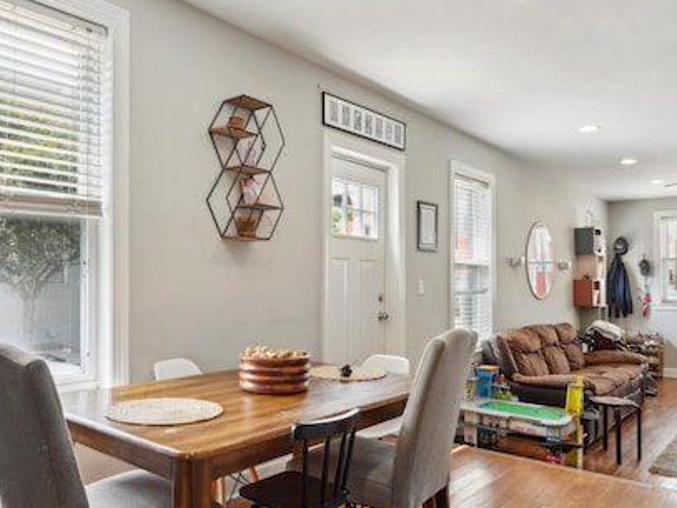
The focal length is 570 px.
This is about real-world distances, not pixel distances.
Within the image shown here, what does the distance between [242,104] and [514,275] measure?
4162mm

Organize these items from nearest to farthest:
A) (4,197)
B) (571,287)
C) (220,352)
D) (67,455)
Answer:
(67,455) < (4,197) < (220,352) < (571,287)

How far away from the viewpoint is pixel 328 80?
3832 millimetres

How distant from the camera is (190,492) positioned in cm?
132

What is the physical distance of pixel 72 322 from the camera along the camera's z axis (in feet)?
7.92

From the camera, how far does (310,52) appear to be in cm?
353

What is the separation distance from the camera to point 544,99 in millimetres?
4432

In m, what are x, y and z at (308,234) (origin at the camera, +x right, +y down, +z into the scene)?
(-0.20, -0.12, 3.59)

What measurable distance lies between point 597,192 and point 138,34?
747cm

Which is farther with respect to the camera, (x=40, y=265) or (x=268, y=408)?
(x=40, y=265)

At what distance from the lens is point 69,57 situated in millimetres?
2417

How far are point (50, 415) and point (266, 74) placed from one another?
100 inches

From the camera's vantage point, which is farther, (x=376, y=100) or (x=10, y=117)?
(x=376, y=100)

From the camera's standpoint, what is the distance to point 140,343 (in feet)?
8.43

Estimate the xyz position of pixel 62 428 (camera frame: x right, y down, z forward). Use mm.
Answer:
(-665, 420, 1291)

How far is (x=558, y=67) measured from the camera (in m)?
3.81

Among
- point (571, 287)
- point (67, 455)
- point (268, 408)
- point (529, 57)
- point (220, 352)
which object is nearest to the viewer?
point (67, 455)

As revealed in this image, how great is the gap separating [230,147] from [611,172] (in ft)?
18.3

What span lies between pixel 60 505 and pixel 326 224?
8.63 ft

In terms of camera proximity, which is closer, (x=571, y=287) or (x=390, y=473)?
(x=390, y=473)

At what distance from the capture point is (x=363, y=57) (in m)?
3.61

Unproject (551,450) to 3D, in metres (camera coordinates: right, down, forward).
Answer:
(1.52, 1.41, 4.12)

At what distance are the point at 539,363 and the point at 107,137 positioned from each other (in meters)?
4.49
